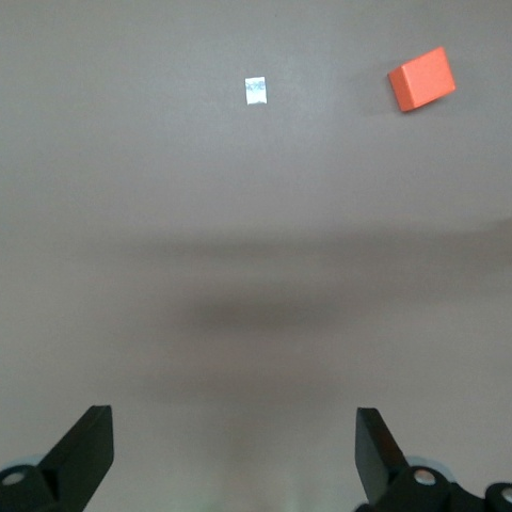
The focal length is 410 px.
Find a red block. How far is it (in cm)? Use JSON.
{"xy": [422, 79], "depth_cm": 45.6}
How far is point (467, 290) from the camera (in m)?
0.57
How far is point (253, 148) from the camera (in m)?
0.52
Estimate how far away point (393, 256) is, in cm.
55.4
